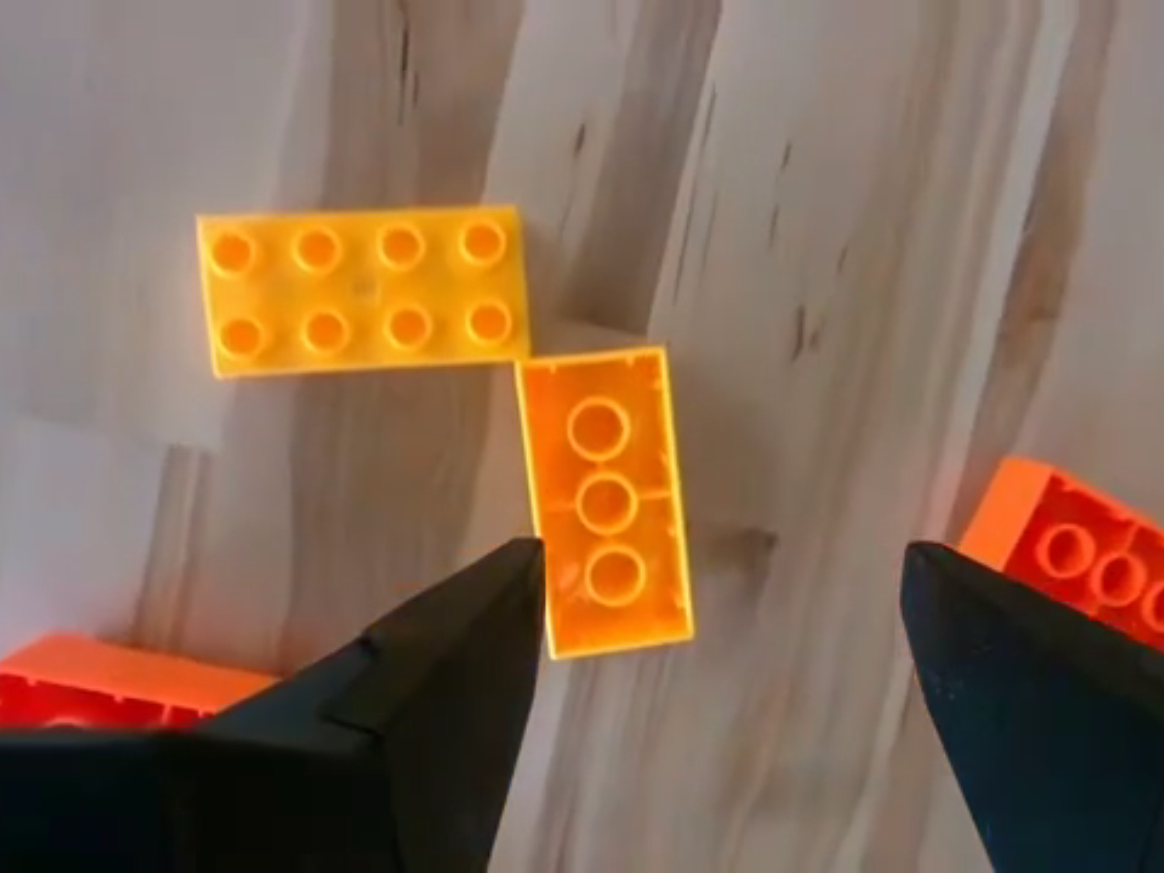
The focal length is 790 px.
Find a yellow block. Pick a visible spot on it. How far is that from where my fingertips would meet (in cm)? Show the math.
Where the fingertips would meet: pixel (739, 581), depth ≈ 11.0 cm
Yellow block: pixel (340, 289), depth ≈ 15.8 cm
Ahead = object depth - fingertip depth = 15.8 - 11.0 = 4.8 cm
Right of the fingertips ≈ -7.6 cm
Down from the fingertips ≈ -5.0 cm
Straight-line distance = √(ahead² + right² + down²) = √(4.8² + (-7.6)² + (-5.0)²) = 10.3 cm
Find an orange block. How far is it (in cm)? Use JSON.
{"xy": [1053, 534], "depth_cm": 18.5}
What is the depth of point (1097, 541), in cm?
18.7
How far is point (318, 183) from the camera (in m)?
0.175
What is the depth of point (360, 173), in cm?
17.6
